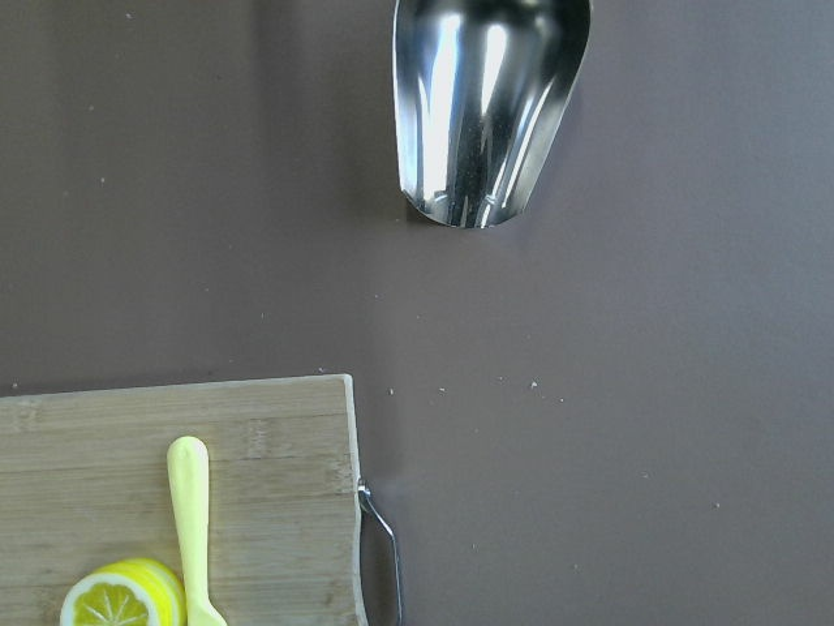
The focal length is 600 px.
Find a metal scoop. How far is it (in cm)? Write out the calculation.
Pixel: (485, 68)
Edges: (396, 114), (562, 114)
Apparent size = 562 - 396 = 166 px
True size ≈ 8.4 cm
Depth = focal length * true size / apparent size = 600 * 8.4 / 166 = 30.4 cm
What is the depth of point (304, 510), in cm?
33.5
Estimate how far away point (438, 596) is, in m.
0.347
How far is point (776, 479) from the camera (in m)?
0.332
